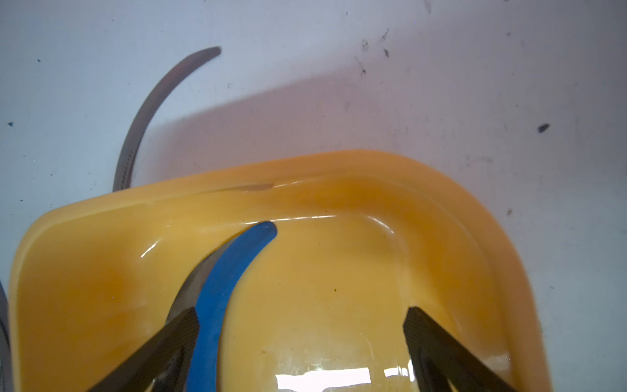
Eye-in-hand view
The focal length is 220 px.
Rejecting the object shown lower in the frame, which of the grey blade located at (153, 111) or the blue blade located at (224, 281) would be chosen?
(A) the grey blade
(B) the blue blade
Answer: (A)
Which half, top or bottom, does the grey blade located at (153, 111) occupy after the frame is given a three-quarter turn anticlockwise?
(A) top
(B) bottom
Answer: (A)
